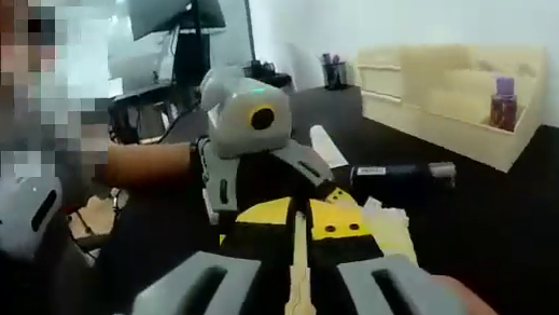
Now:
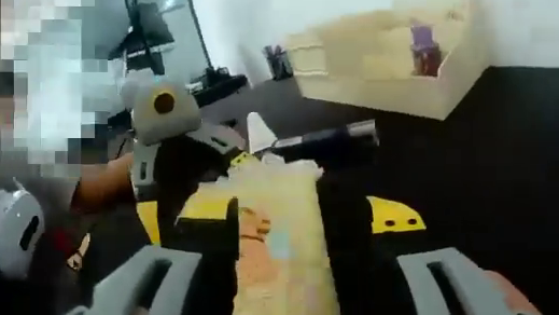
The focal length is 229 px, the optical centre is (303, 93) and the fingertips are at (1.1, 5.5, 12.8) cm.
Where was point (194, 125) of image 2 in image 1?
[280, 143]
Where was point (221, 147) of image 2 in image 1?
[312, 176]
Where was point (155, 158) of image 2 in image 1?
[236, 174]
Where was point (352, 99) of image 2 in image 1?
[416, 131]
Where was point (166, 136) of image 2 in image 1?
[248, 151]
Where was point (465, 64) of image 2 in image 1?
[530, 121]
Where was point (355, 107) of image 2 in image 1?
[417, 139]
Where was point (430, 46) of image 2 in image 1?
[510, 99]
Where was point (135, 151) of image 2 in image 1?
[206, 157]
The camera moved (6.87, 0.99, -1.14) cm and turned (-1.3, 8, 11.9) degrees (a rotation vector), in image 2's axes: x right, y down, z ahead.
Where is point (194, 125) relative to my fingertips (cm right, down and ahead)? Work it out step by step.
In image 1: (280, 143)
Lens distortion: too large to triangulate
Depth ≈ 22.5 cm
Right of the camera ≈ -11.7 cm
Down from the camera ≈ 3.4 cm
Offset = (right, down, depth) − fingertips = (-11.7, 3.4, 22.5) − (1.1, 5.5, 12.8) = (-12.8, -2.1, 9.7) cm
Would the fingertips close on that exact spot? no
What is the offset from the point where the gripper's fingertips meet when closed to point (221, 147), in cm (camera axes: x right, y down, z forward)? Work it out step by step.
In image 1: (312, 176)
Lens distortion: too large to triangulate
Depth ≈ 21.4 cm
Right of the camera ≈ -8.2 cm
Down from the camera ≈ 5.3 cm
Offset = (right, down, depth) − fingertips = (-8.2, 5.3, 21.4) − (1.1, 5.5, 12.8) = (-9.3, -0.2, 8.6) cm
Would the fingertips close on that exact spot? no
